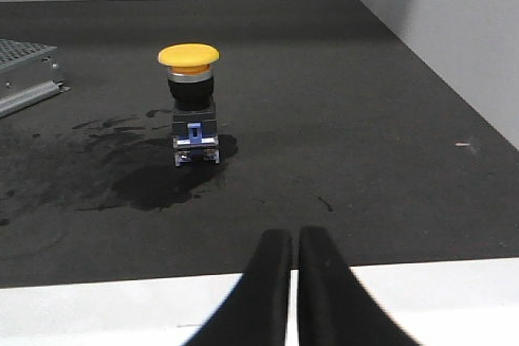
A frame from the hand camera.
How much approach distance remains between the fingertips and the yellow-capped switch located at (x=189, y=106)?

approximately 224 mm

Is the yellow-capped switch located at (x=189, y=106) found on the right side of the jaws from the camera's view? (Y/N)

N

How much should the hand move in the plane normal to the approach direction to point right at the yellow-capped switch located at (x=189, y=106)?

left by 65 mm, down by 33 mm

